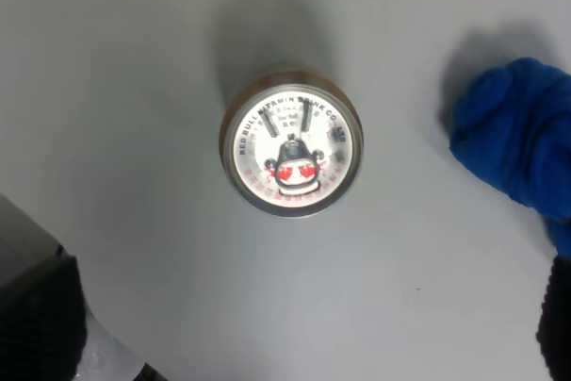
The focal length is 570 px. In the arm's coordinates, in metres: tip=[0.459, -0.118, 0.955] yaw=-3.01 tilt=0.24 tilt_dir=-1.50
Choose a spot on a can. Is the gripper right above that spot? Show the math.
Can: pixel (292, 142)
Spot straight below the gripper: (294, 178)
Gap right in the image: about -0.001 m
Gap up in the image: about 0.015 m
Image right, in the arm's axes = (cos(yaw), sin(yaw)) = (cos(-3.01), sin(-3.01)) = (-0.991, -0.131)
Image up, in the arm's axes = (-sin(yaw), cos(yaw)) = (0.131, -0.991)
Move = gap right * image right + gap up * image up = -0.001 * (-0.991, -0.131) + 0.015 * (0.131, -0.991) = (0.003, -0.015) m
New position = tip + move = (0.459, -0.118) + (0.003, -0.015) = (0.462, -0.133) m
Length of the move = sqrt(0.003^2 + (-0.015)^2) = 0.015 m
Lined up (within 0.02 m)? 0.015 < 0.02, so yes
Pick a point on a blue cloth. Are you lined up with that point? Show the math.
Blue cloth: pixel (529, 133)
Spot straight below the gripper: (294, 178)
Gap right in the image: about 0.116 m
Gap up in the image: about 0.016 m
Image right, in the arm's axes = (cos(yaw), sin(yaw)) = (cos(-3.01), sin(-3.01)) = (-0.991, -0.131)
Image up, in the arm's axes = (-sin(yaw), cos(yaw)) = (0.131, -0.991)
Move = gap right * image right + gap up * image up = 0.116 * (-0.991, -0.131) + 0.016 * (0.131, -0.991) = (-0.113, -0.031) m
New position = tip + move = (0.459, -0.118) + (-0.113, -0.031) = (0.346, -0.149) m
Length of the move = sqrt((-0.113)^2 + (-0.031)^2) = 0.117 m
Lined up (within 0.02 m)? 0.117 >= 0.02, so no
